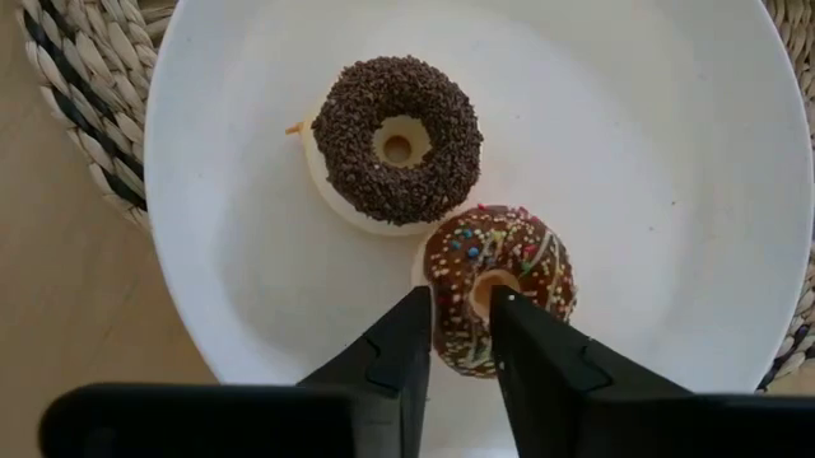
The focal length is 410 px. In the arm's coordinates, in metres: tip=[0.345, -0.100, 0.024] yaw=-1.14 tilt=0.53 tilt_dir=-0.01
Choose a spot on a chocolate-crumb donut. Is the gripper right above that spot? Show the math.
Chocolate-crumb donut: at (396, 140)
Where the gripper would land: (449, 305)
Offset right in the picture ≈ -0.015 m
Offset up in the picture ≈ 0.044 m
Picture right, in the arm's axes = (cos(yaw), sin(yaw)) = (cos(-1.14), sin(-1.14)) = (0.418, -0.909)
Picture up, in the arm's axes = (-sin(yaw), cos(yaw)) = (0.909, 0.418)
Move = offset right * picture right + offset up * picture up = -0.015 * (0.418, -0.909) + 0.044 * (0.909, 0.418) = (0.034, 0.032) m
Target = tip + move = (0.345, -0.100) + (0.034, 0.032) = (0.379, -0.068) m
Distance to move = sqrt(0.034^2 + 0.032^2) = 0.047 m
Lined up (within 0.02 m)? 0.047 >= 0.02, so no
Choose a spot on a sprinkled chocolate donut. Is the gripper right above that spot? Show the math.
Sprinkled chocolate donut: at (527, 249)
Where the gripper would land: (449, 305)
Offset right in the picture ≈ 0.019 m
Offset up in the picture ≈ 0.014 m
Picture right, in the arm's axes = (cos(yaw), sin(yaw)) = (cos(-1.14), sin(-1.14)) = (0.418, -0.909)
Picture up, in the arm's axes = (-sin(yaw), cos(yaw)) = (0.909, 0.418)
Move = offset right * picture right + offset up * picture up = 0.019 * (0.418, -0.909) + 0.014 * (0.909, 0.418) = (0.021, -0.011) m
Target = tip + move = (0.345, -0.100) + (0.021, -0.011) = (0.366, -0.111) m
Distance to move = sqrt(0.021^2 + (-0.011)^2) = 0.024 m
Lined up (within 0.02 m)? 0.024 >= 0.02, so no
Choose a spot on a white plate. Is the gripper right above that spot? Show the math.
White plate: at (229, 191)
Where the gripper would land: (449, 305)
Offset right in the picture ≈ -0.058 m
Offset up in the picture ≈ 0.030 m
Picture right, in the arm's axes = (cos(yaw), sin(yaw)) = (cos(-1.14), sin(-1.14)) = (0.418, -0.909)
Picture up, in the arm's axes = (-sin(yaw), cos(yaw)) = (0.909, 0.418)
Move = offset right * picture right + offset up * picture up = -0.058 * (0.418, -0.909) + 0.030 * (0.909, 0.418) = (0.003, 0.065) m
Target = tip + move = (0.345, -0.100) + (0.003, 0.065) = (0.348, -0.035) m
Distance to move = sqrt(0.003^2 + 0.065^2) = 0.065 m
Lined up (within 0.02 m)? 0.065 >= 0.02, so no
